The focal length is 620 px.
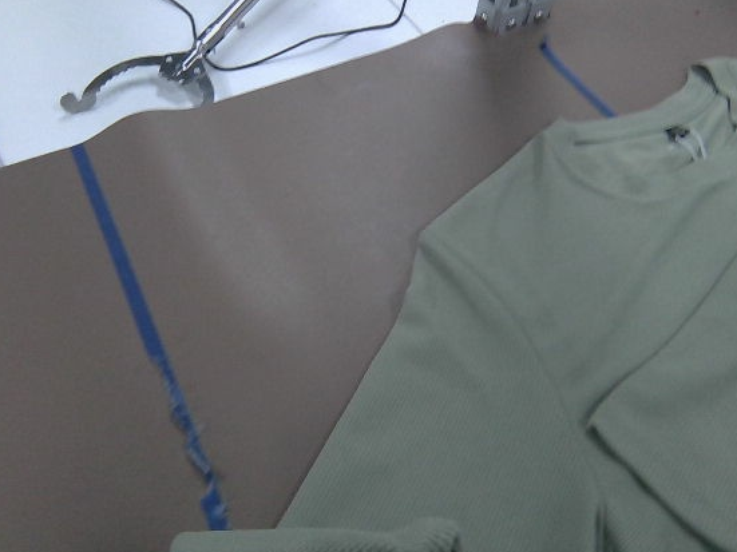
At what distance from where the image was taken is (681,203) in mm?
464

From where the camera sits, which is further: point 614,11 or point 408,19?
point 408,19

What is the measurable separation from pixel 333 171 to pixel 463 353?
174 mm

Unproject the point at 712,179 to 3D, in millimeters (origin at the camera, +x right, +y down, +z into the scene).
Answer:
(267, -75, 480)

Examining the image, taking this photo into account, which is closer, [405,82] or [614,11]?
[405,82]

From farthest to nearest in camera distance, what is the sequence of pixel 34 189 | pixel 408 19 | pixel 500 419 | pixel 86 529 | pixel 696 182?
pixel 408 19 → pixel 696 182 → pixel 34 189 → pixel 500 419 → pixel 86 529

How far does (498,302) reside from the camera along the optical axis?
0.404 metres

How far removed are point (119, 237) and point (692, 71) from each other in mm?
503

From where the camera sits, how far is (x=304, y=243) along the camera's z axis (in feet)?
1.400

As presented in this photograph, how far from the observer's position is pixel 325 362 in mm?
375

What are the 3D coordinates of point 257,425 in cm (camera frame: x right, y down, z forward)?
(-6.2, 8.4, 35.1)

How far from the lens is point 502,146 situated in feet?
1.615

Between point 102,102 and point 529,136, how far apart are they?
0.441 metres

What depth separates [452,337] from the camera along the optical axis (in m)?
0.389

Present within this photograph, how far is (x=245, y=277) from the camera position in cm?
40.8

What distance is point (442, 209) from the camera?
0.451 metres

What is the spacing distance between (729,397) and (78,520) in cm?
36.9

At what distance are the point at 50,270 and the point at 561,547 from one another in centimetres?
34.8

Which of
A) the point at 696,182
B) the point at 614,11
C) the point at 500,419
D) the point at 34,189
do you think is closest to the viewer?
the point at 500,419

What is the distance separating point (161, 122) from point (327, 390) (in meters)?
0.263

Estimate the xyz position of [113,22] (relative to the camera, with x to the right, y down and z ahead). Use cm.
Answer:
(-30.1, -30.0, 73.5)

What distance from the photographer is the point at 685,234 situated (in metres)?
0.446

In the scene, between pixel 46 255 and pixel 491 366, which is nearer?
pixel 491 366
